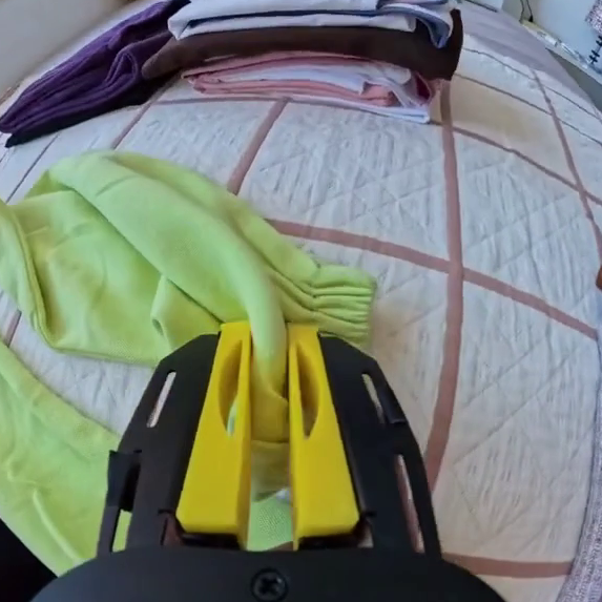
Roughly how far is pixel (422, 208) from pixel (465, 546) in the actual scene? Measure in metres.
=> 0.25 metres.
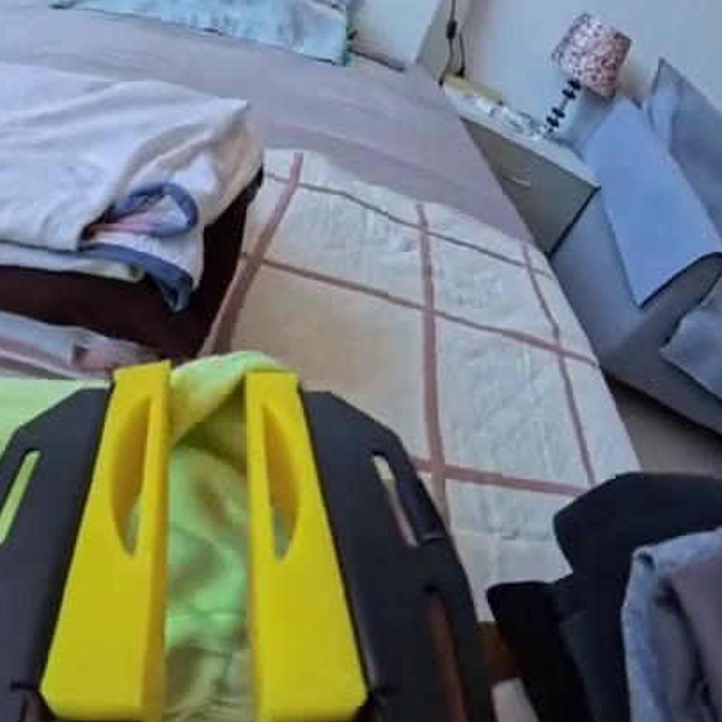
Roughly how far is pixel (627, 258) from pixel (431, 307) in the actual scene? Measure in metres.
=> 1.32 metres.
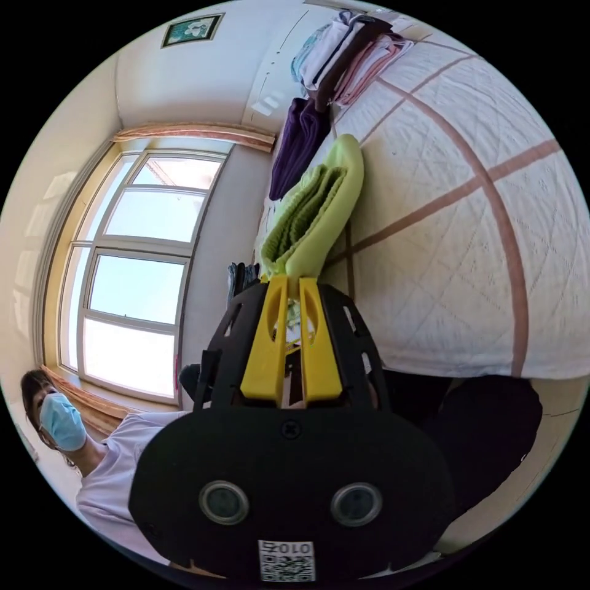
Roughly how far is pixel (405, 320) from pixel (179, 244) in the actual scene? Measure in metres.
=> 1.84 metres.
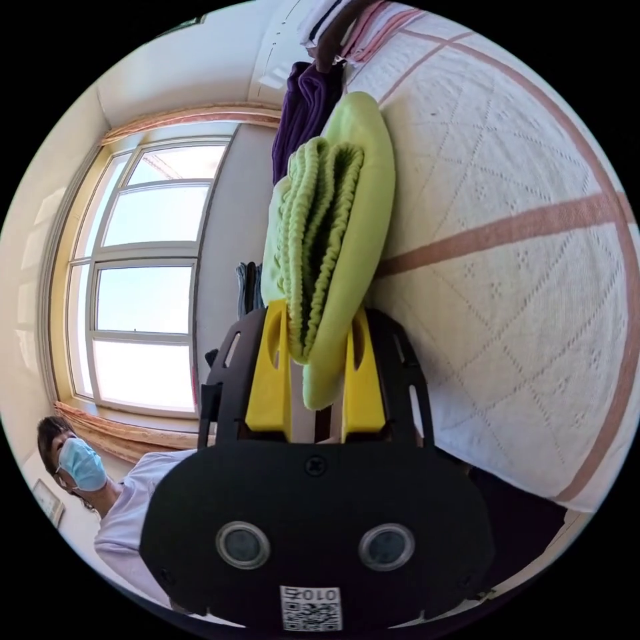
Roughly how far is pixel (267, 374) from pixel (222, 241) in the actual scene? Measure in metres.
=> 1.48 metres.
